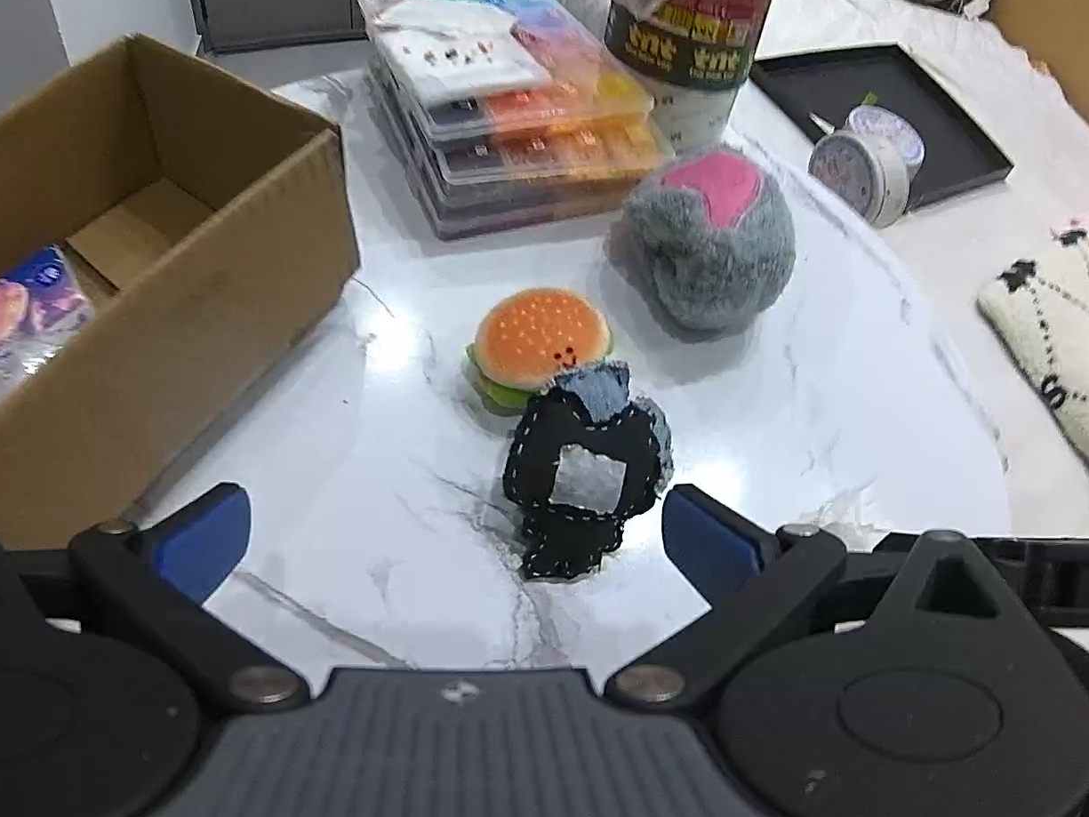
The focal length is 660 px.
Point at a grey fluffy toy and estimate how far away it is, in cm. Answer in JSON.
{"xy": [714, 234], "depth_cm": 26.4}
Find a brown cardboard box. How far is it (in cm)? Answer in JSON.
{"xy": [196, 194], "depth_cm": 34.5}
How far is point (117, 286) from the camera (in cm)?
29.9
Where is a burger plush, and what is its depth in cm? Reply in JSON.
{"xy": [536, 334], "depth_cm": 27.1}
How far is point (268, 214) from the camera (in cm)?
22.6
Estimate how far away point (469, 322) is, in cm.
31.4
